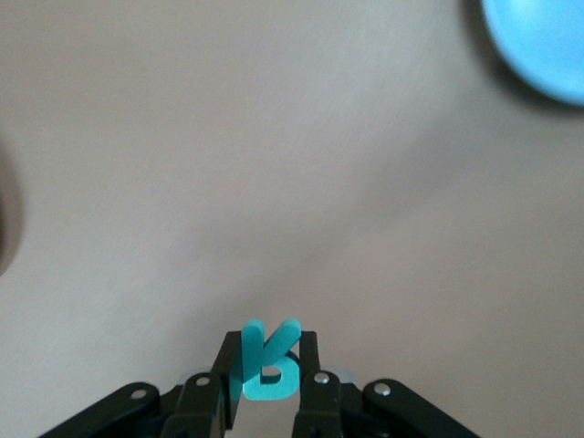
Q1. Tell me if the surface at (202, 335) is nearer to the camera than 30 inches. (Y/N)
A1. Y

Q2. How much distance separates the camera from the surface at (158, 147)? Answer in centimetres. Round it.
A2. Looks like 30 centimetres.

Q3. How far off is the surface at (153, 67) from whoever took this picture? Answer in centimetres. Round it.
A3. The depth is 29 centimetres.

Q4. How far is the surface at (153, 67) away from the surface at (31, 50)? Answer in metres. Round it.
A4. approx 0.10 metres

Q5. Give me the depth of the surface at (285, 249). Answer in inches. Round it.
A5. The camera is 12 inches from the surface at (285, 249).

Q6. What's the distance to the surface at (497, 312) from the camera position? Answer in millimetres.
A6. 312 millimetres.

